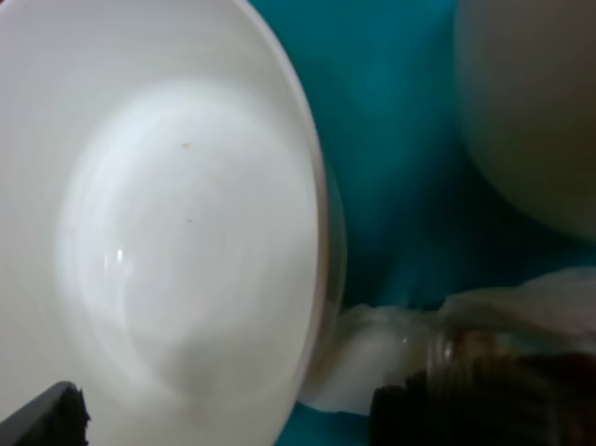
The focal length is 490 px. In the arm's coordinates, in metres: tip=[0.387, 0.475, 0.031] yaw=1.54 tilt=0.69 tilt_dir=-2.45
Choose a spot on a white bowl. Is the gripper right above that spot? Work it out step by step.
White bowl: at (125, 232)
Where the gripper would land: (286, 379)
Gap right in the image ≈ -0.053 m
Gap up in the image ≈ 0.038 m
Image right, in the arm's axes = (cos(yaw), sin(yaw)) = (cos(1.54), sin(1.54)) = (0.031, 1.000)
Image up, in the arm's axes = (-sin(yaw), cos(yaw)) = (-1.000, 0.031)
Move = gap right × image right + gap up × image up = -0.053 × (0.031, 1.000) + 0.038 × (-1.000, 0.031) = (-0.040, -0.052) m
Target = tip + move = (0.387, 0.475) + (-0.040, -0.052) = (0.347, 0.423) m
Distance to move = √((-0.040)² + (-0.052)²) = 0.066 m
Lined up (within 0.02 m)? 0.066 ≥ 0.02, so no
